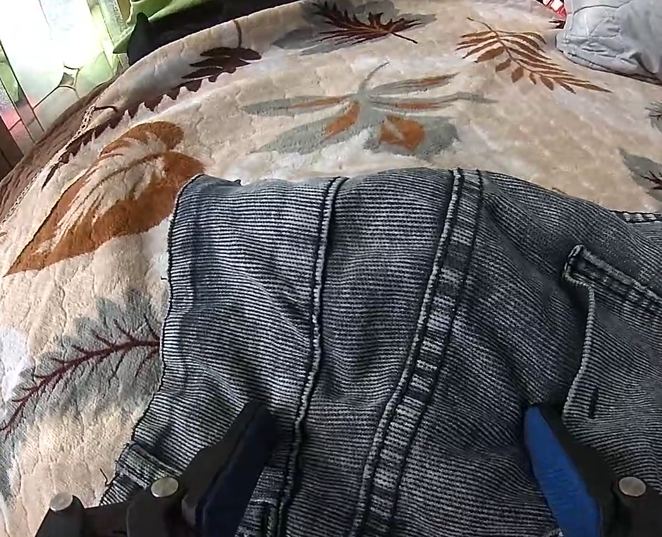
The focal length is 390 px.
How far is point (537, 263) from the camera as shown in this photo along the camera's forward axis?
10.9 cm

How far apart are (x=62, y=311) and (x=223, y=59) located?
285 millimetres

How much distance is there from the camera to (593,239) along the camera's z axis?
113 millimetres

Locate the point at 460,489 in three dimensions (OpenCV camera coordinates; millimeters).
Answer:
(31, 56, 83)

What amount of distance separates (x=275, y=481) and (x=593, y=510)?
81mm

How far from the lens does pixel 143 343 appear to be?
0.16 meters

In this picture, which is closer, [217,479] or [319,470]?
[217,479]

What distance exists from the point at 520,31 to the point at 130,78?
1.359 feet

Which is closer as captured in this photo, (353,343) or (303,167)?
(353,343)

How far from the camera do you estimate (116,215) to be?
0.673ft

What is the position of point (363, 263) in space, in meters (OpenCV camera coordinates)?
(0.009, -0.001, 0.109)

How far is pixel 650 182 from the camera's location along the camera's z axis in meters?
0.19

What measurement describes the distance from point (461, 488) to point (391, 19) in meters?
0.45

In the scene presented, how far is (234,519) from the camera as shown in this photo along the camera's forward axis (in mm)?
73

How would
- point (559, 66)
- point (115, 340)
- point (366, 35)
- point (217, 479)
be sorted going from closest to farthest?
point (217, 479) < point (115, 340) < point (559, 66) < point (366, 35)

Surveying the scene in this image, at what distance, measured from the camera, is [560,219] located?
11.4 centimetres

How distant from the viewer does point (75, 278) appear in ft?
0.61

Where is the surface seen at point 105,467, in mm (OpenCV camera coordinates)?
(-99, 78, 127)

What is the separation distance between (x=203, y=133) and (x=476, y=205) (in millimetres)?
210

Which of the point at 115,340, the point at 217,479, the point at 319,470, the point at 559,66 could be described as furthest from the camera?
the point at 559,66

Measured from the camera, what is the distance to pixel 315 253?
11.5cm

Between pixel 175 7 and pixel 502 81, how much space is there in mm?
380

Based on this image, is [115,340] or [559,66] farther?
[559,66]
